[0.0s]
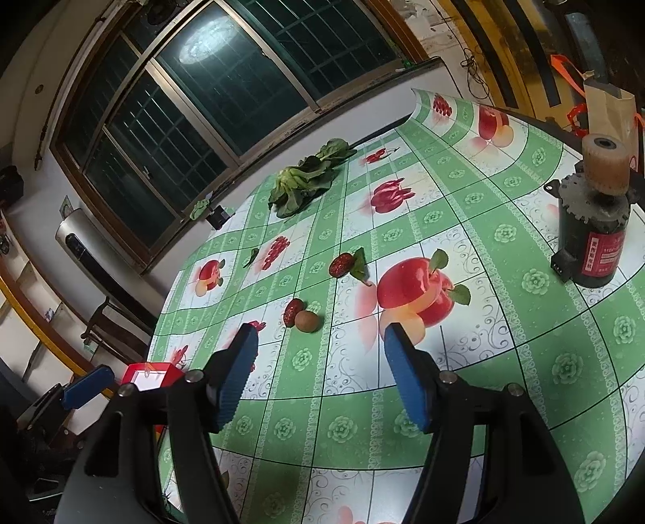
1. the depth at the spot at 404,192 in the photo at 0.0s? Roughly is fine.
0.31 m.
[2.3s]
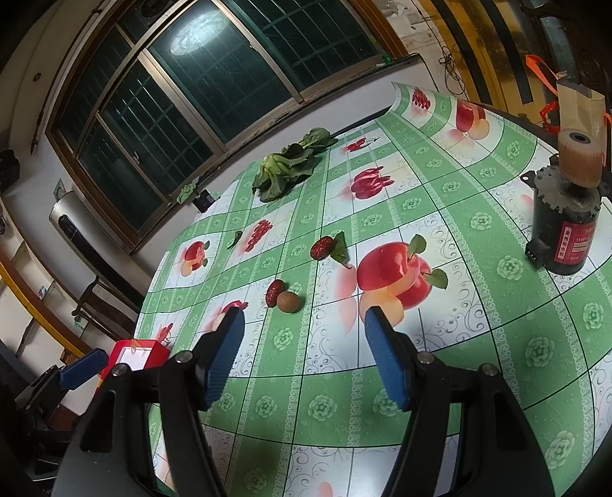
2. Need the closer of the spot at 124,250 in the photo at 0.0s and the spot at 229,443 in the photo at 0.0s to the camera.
The spot at 229,443 in the photo at 0.0s.
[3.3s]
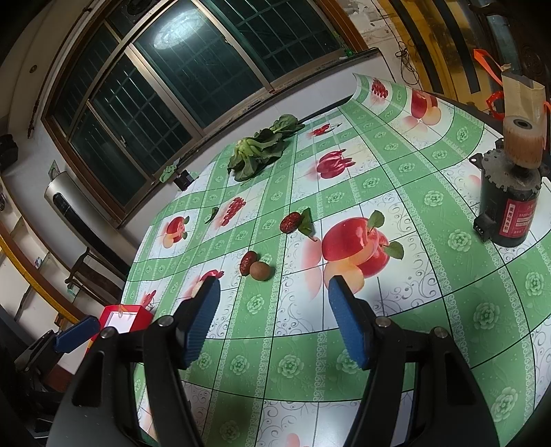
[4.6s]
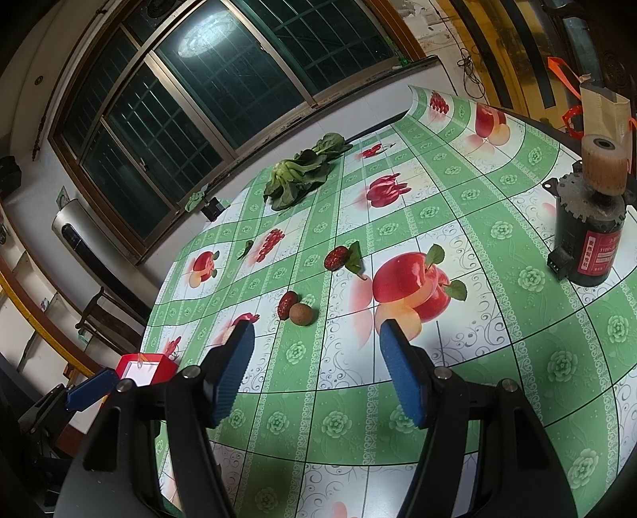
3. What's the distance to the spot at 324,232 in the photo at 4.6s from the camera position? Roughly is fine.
0.33 m.
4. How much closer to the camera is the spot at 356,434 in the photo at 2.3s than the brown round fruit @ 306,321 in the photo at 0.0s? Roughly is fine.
0.11 m.
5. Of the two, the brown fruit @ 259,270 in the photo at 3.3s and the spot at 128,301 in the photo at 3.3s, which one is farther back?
The spot at 128,301 in the photo at 3.3s.
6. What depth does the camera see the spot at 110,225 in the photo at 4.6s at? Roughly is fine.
1.58 m.
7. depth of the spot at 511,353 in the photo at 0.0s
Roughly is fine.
0.11 m.
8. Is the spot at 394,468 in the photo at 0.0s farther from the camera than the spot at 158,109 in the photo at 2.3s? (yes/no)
No.
